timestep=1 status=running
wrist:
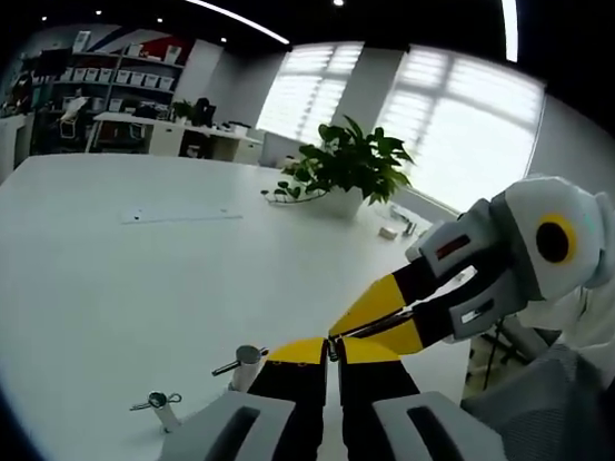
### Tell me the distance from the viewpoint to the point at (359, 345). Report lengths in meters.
0.096

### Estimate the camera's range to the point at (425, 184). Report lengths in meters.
2.161

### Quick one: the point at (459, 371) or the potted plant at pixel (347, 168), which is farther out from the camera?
potted plant at pixel (347, 168)

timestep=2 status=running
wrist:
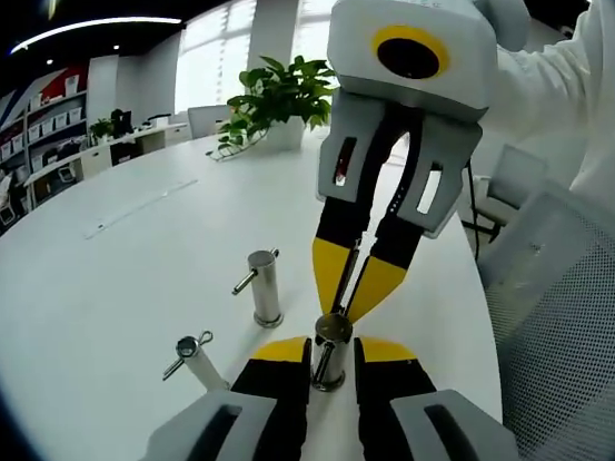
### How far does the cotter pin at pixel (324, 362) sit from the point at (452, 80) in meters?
0.150

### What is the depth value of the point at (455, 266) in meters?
0.265

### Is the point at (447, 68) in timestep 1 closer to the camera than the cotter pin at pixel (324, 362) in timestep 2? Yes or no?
No

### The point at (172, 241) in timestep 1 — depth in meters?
0.361

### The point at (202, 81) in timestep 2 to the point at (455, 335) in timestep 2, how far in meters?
4.030

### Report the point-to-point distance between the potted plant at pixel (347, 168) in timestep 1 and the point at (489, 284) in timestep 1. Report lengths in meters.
0.702

